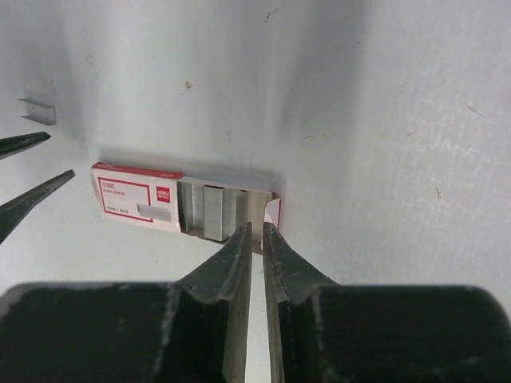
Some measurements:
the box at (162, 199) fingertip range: 2.8 inches.
